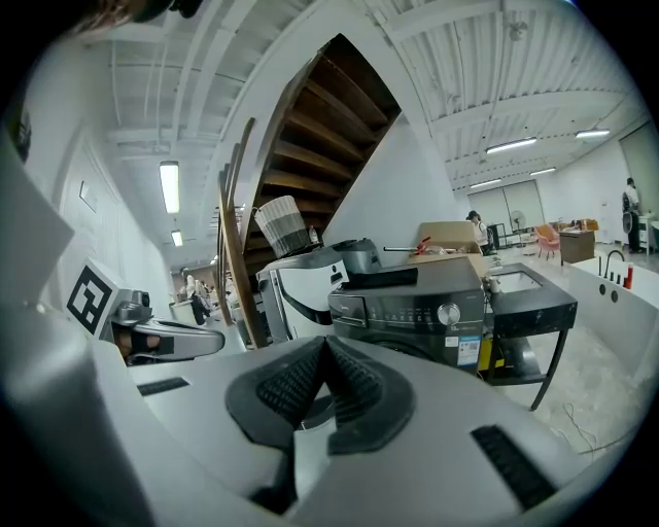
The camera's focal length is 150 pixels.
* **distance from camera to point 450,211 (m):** 1.661
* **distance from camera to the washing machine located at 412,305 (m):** 0.451
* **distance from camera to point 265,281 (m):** 1.186
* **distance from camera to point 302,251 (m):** 1.146
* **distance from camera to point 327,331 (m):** 0.982
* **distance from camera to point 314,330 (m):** 0.980
